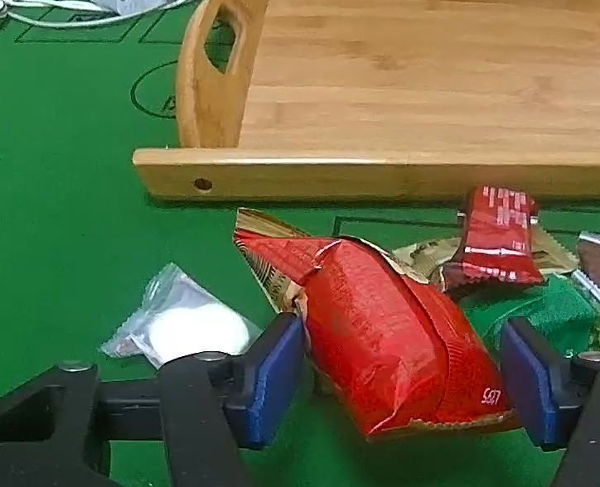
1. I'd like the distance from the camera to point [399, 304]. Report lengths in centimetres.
14.6
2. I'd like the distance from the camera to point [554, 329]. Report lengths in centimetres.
19.5
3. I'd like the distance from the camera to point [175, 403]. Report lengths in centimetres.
9.1
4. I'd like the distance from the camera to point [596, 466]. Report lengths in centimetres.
6.7
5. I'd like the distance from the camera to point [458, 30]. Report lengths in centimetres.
40.3
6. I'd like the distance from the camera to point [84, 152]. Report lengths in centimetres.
31.9
